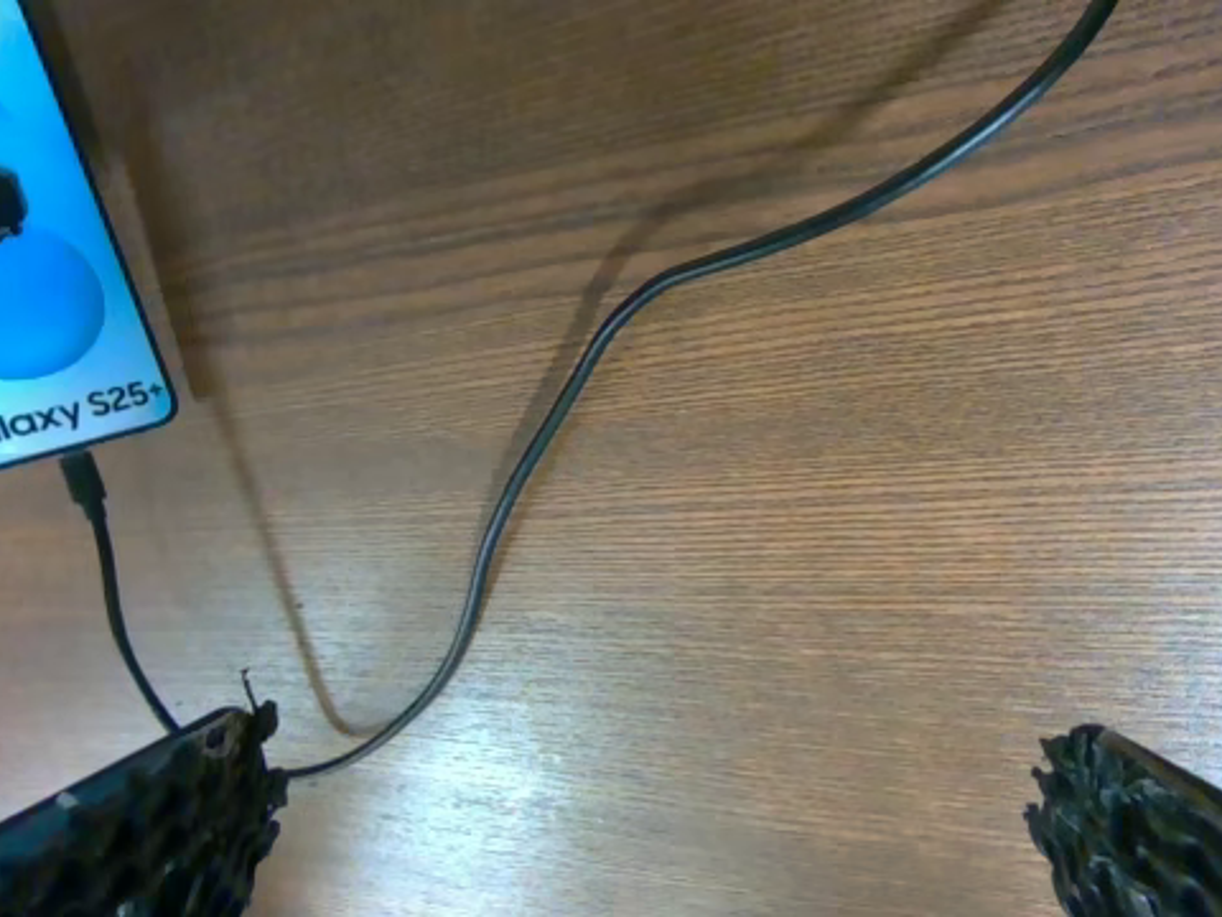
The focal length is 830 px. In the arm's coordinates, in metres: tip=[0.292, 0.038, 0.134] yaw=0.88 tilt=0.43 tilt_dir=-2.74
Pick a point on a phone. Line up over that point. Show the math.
Phone: at (8, 329)
Going straight down, the gripper lands at: (869, 472)
Offset right in the picture ~ -0.284 m
Offset up in the picture ~ 0.031 m
Picture right, in the arm's axes = (cos(yaw), sin(yaw)) = (cos(0.88), sin(0.88)) = (0.637, 0.771)
Picture up, in the arm's axes = (-sin(yaw), cos(yaw)) = (-0.771, 0.637)
Move = offset right * picture right + offset up * picture up = -0.284 * (0.637, 0.771) + 0.031 * (-0.771, 0.637) = (-0.205, -0.199) m
Goal = tip + move = (0.292, 0.038) + (-0.205, -0.199) = (0.087, -0.161) m
Length of the move = sqrt((-0.205)**2 + (-0.199)**2) = 0.286 m
Lined up before moving (within 0.02 m)? 0.286 >= 0.02, so no
